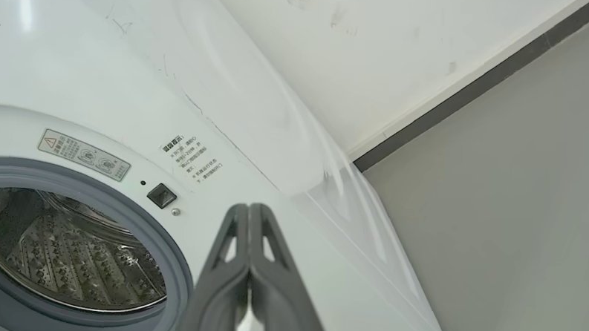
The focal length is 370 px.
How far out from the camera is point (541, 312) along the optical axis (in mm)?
533

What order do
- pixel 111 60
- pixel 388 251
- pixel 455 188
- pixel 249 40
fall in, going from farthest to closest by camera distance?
1. pixel 455 188
2. pixel 249 40
3. pixel 388 251
4. pixel 111 60

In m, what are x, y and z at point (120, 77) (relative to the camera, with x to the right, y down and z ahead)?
(-0.135, -0.069, 0.275)

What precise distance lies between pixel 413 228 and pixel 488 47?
1.478 feet

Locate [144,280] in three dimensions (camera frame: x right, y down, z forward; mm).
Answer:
(-330, 252, 759)

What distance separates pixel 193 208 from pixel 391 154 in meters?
0.753

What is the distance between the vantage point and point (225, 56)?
0.479 meters

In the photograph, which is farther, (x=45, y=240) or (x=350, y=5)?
(x=350, y=5)

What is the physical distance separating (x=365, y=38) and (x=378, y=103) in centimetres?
16.3

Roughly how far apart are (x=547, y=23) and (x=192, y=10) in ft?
2.584

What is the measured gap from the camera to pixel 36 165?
1.071ft

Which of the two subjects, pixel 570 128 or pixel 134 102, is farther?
pixel 570 128

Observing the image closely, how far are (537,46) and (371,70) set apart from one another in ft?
1.180

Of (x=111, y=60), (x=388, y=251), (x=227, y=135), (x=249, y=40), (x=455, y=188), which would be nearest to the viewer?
(x=111, y=60)

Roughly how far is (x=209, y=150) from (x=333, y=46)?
654 mm

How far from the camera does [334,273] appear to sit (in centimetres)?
39.5

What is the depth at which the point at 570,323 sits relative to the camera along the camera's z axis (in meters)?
0.502

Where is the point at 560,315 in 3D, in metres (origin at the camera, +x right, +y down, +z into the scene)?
(0.357, 0.203, 0.517)

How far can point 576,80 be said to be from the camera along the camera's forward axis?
80.3 centimetres

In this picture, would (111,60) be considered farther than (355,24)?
No

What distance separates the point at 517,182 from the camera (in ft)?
2.357

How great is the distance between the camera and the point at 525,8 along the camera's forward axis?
0.862 meters

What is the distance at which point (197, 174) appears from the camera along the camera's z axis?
32.2 centimetres
